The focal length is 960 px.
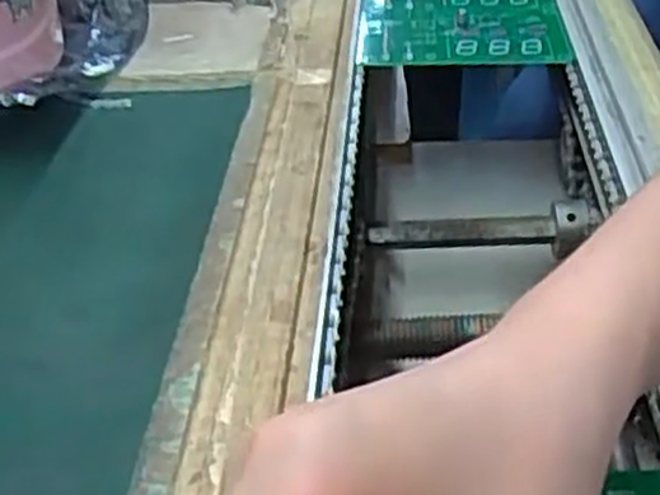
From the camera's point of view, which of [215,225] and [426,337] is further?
[426,337]

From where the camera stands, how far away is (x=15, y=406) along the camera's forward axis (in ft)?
1.082

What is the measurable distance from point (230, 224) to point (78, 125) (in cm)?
11.9

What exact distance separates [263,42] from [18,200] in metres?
0.174

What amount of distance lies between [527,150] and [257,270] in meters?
0.327

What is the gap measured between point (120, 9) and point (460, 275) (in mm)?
246

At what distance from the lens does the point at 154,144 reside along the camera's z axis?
455 mm

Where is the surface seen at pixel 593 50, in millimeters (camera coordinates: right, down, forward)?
(148, -110, 515)

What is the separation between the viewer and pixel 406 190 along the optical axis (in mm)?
622

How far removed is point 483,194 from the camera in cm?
61.8

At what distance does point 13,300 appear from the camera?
1.213 ft

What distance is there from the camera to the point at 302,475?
0.634 ft

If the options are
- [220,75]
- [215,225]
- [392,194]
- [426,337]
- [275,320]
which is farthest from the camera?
[392,194]

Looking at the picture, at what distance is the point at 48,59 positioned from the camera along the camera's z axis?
51.6 cm

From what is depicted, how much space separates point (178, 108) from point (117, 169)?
0.200 ft

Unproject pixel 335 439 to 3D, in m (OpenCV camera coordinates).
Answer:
(0.002, 0.037, 0.197)

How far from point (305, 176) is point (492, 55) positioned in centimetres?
17.7

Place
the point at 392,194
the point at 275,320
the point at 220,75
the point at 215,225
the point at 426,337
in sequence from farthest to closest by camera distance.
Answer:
the point at 392,194 > the point at 220,75 > the point at 426,337 > the point at 215,225 > the point at 275,320

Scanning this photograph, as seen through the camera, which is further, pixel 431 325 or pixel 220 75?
pixel 220 75

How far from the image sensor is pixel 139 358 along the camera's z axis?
34.6cm

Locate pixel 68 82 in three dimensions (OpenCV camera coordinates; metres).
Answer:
(-0.128, -0.084, 0.495)

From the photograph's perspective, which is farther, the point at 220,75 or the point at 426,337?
the point at 220,75

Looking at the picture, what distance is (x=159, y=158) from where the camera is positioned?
0.448 m
